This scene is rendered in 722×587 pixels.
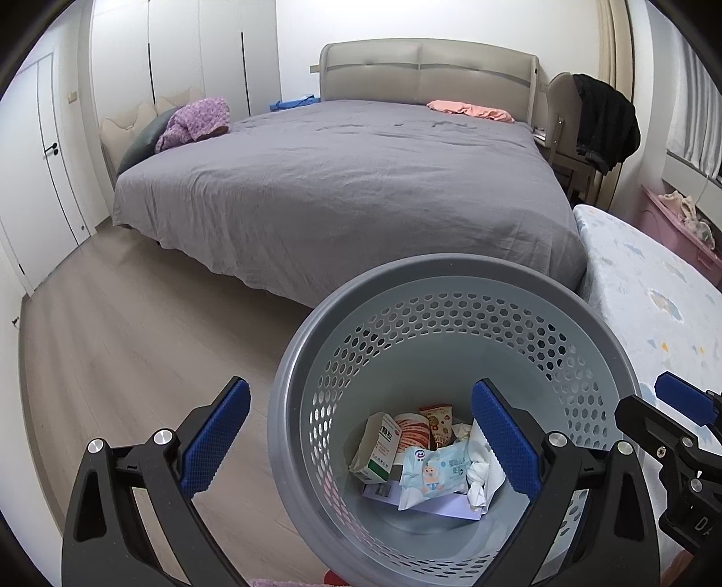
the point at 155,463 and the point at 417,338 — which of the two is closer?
the point at 155,463

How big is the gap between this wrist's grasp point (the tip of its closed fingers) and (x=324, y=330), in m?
0.068

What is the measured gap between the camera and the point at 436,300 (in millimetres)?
254

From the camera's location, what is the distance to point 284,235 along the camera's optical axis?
46.5 cm

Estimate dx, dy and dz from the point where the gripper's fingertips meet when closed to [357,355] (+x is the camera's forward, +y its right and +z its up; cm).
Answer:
(11.3, -0.4, -1.2)

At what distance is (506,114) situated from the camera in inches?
53.45

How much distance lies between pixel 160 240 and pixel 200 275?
273mm

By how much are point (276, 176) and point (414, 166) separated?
0.233 m

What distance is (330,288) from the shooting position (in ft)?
1.548

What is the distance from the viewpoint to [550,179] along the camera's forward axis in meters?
0.414

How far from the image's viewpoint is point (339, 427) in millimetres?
231

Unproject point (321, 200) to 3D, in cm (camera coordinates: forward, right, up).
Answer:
(39.2, -5.9, 15.2)

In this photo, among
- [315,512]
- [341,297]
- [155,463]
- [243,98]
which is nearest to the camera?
[155,463]

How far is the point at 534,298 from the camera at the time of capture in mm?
218

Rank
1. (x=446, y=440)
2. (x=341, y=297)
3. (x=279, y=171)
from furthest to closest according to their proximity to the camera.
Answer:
(x=279, y=171) > (x=446, y=440) > (x=341, y=297)

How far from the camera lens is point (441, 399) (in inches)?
13.87

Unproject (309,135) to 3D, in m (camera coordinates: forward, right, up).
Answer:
(0.638, -0.140, 0.448)

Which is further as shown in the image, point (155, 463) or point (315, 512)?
point (315, 512)

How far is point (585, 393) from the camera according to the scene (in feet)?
0.570

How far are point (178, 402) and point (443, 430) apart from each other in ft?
2.314

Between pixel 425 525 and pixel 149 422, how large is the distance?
76.5 cm

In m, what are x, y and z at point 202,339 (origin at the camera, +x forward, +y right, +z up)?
(0.790, -0.515, -0.121)

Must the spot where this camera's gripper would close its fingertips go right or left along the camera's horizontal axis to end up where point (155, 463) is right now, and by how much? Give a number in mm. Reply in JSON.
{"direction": "left", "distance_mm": 55}

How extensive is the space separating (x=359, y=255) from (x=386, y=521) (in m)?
0.375

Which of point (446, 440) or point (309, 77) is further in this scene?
point (309, 77)

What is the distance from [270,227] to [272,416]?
40.4 centimetres

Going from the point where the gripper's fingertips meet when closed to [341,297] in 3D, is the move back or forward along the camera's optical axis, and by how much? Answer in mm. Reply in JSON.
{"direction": "forward", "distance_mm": 70}
